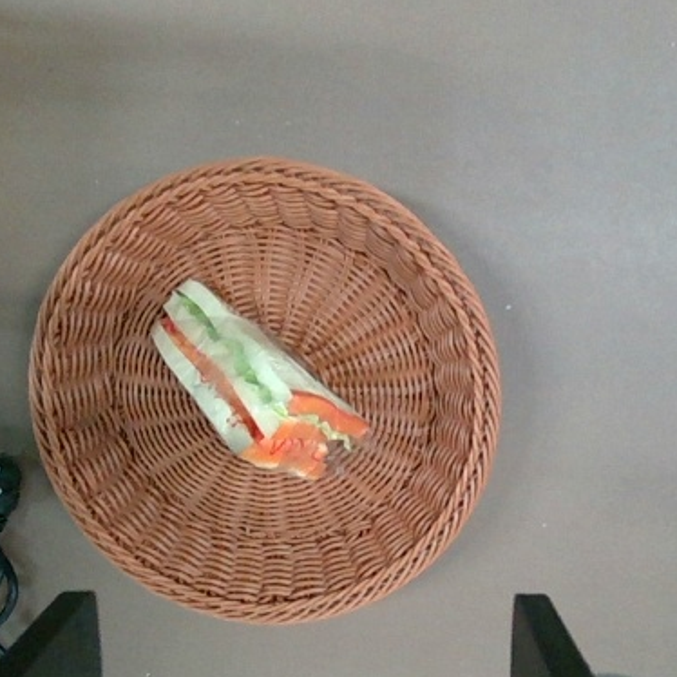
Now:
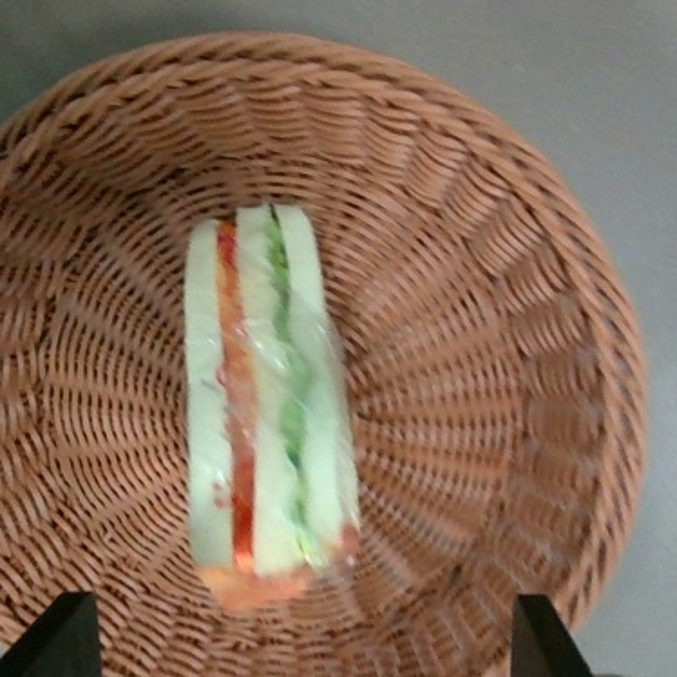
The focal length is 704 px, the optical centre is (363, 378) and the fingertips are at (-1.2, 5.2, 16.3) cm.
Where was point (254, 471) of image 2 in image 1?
[240, 401]
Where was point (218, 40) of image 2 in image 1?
[115, 211]
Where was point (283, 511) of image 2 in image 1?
[259, 405]
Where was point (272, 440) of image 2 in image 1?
[238, 382]
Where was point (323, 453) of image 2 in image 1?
[264, 368]
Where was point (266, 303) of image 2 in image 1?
[201, 332]
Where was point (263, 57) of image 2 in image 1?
[141, 203]
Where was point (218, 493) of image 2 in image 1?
[230, 421]
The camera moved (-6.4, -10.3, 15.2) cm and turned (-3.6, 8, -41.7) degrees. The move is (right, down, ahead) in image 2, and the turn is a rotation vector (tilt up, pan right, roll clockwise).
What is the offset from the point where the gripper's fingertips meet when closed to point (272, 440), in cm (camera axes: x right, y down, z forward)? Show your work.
Match in image 1: (238, 382)
Lens distortion: small
Without the rotation = (238, 382) rotated by (3.6, -8, 41.7) degrees = (187, 218)
Shift in y = 218 - 440 = -222 px
Pixels from centre = 218 - 378 = -160 px
Depth = (focal length × move down - pixels from centre × move ahead) / shift = (704 × (-10.3) - (-160) × 15.2) / (-222) = (-7251.2 - (-2432)) / (-222) = -4819.2 / (-222) = 21.7 cm
Right of the camera = (x - centre x) × depth / focal length = (272 - 363) × 21.7 / 704 = -2.8 cm
Down from the camera = (y - centre y) × depth / focal length = (440 - 378) × 21.7 / 704 = 1.9 cm
Offset = (right, down, depth) - fingertips = (-2.8, 1.9, 21.7) - (-1.2, 5.2, 16.3) = (-1.6, -3.3, 5.4) cm
Between the fingers? no
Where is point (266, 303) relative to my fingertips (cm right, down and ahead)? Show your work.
Match in image 1: (201, 332)
Lens distortion: small
Without the rotation = (201, 332) rotated by (3.6, -8, 41.7) degrees = (192, 152)
Shift in y = 152 - 303 = -151 px
Pixels from centre = 152 - 378 = -226 px
Depth = (focal length × move down - pixels from centre × move ahead) / shift = (704 × (-10.3) - (-226) × 15.2) / (-151) = (-7251.2 - (-3435.2)) / (-151) = -3816 / (-151) = 25.3 cm
Right of the camera = (x - centre x) × depth / focal length = (266 - 363) × 25.3 / 704 = -3.5 cm
Down from the camera = (y - centre y) × depth / focal length = (303 - 378) × 25.3 / 704 = -2.7 cm
Offset = (right, down, depth) - fingertips = (-3.5, -2.7, 25.3) - (-1.2, 5.2, 16.3) = (-2.3, -7.9, 9.0) cm
Between the fingers? no
